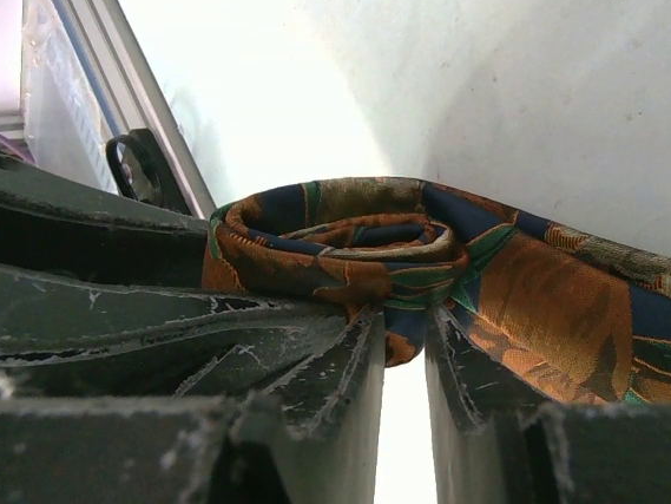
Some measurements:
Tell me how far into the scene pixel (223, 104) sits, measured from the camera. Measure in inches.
10.1 inches.
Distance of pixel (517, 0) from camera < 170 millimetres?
Yes.
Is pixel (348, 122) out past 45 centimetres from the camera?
No.
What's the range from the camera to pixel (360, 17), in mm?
173 millimetres.
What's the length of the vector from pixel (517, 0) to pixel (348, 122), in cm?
7.8 centimetres.
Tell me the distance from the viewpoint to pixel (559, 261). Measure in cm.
12.5 centimetres.
